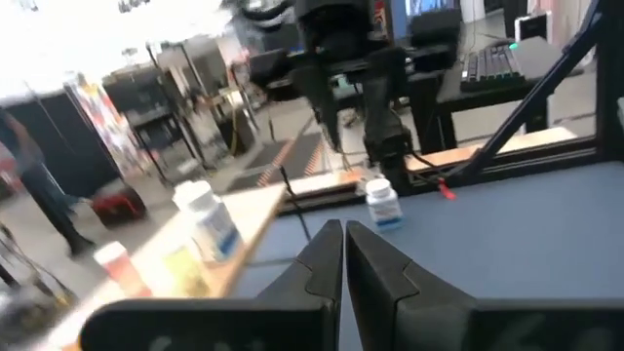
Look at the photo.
### how far apart the point at (157, 117) and the point at (194, 14)
1) 1.64 m
2) 3.09 m
1

### please estimate depth for the point at (55, 150)
1) 1.70 m
2) 3.58 m
2

### Determine whether the point at (72, 53) is positioned farther from the camera than the point at (361, 188).
1) Yes
2) No
1

### Distance from camera: which is greater, the point at (194, 14) or the point at (510, 238)?
1) the point at (510, 238)
2) the point at (194, 14)
2

### please estimate depth for the point at (109, 37)
1) 3.94 m
2) 1.94 m
1

### Give an estimate of the distance between the point at (361, 188) and the point at (510, 238).
1) 0.15 m
2) 0.31 m
2

